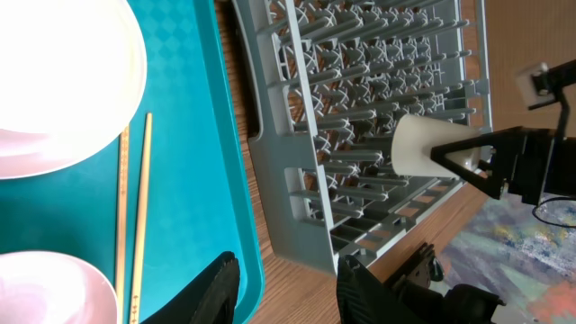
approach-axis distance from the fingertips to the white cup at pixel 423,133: 10.0 inches
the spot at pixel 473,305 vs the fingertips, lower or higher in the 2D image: Lower
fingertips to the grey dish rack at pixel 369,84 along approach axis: 15.7 inches
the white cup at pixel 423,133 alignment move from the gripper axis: Right: 6.3 inches and down: 1.9 inches
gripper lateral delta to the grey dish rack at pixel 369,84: Right: 5.0 inches
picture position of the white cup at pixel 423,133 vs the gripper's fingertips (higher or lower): Higher
